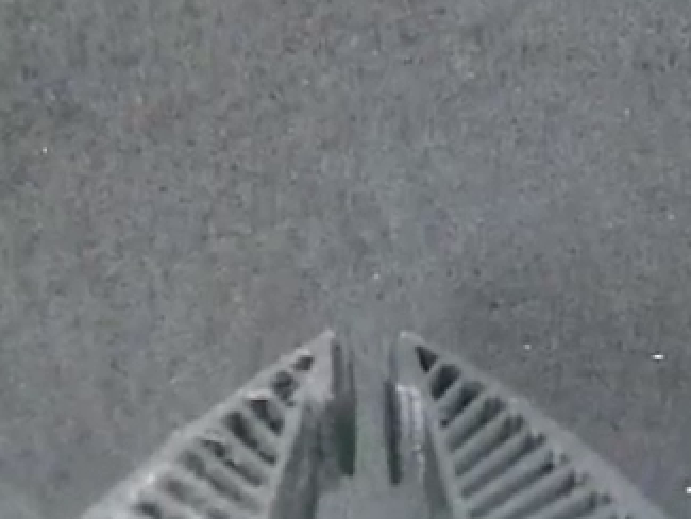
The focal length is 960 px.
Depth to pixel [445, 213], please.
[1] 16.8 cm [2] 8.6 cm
[1]
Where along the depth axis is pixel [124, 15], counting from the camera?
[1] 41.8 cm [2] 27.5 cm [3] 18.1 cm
[3]
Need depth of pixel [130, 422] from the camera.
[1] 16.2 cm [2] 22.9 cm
[1]
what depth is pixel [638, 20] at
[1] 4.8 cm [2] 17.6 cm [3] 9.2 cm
[2]
